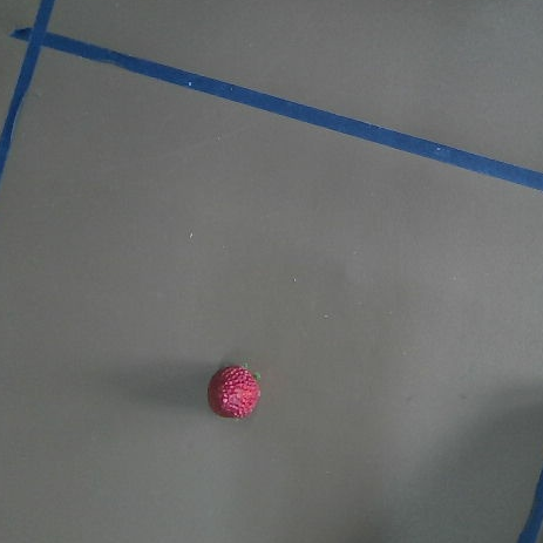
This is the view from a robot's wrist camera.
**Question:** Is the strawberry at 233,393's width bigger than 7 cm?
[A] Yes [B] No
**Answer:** B

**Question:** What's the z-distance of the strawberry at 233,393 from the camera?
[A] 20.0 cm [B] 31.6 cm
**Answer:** B

